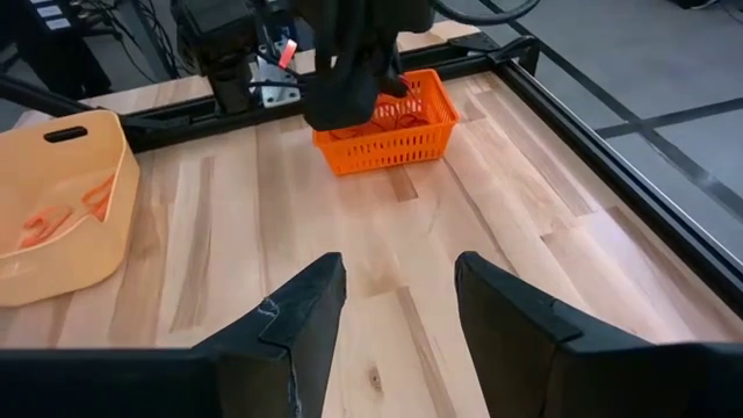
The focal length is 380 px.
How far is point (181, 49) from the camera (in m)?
0.44
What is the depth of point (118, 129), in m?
0.43
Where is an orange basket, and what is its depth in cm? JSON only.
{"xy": [403, 145], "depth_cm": 40.2}
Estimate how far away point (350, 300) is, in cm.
32.4
